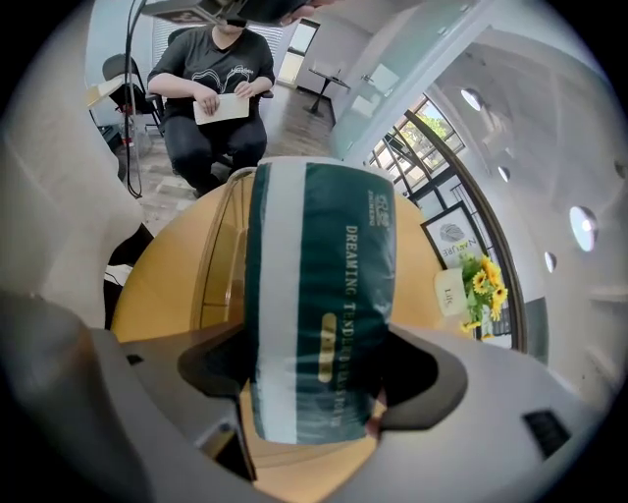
Input: How far does the packet near (x=319, y=294) lie from the point of view of this shot?
Output: 7.2 centimeters
Input: How far does point (x=423, y=235) lie from the point of view of this shot?
Output: 38.8 centimeters
Input: How far does point (x=370, y=334) lie from the point of view of this shot?
Output: 7.3 centimeters
Input: How far does point (x=203, y=221) lie from the point of view of this shot?
Output: 16.9 centimeters
Input: How far does point (x=413, y=312) lie from the point of view of this shot?
Output: 25.9 centimeters
Input: How far does point (x=297, y=326) lie from the point of view of this shot?
Output: 7.0 centimeters
Input: So how far is the packet near (x=319, y=294) from point (x=423, y=235)?
Output: 46.3 centimeters
